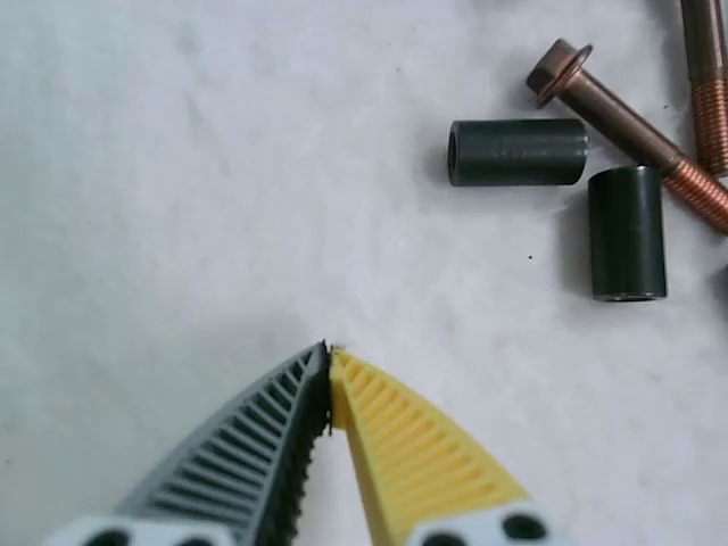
camera depth of the bolt at x=626, y=120: 0.157 m
camera depth of pixel x=431, y=456: 0.095 m
camera depth of pixel x=445, y=503: 0.085 m
camera depth of pixel x=60, y=154: 0.168 m
camera depth of pixel x=49, y=460: 0.156 m
camera depth of pixel x=644, y=345: 0.155 m
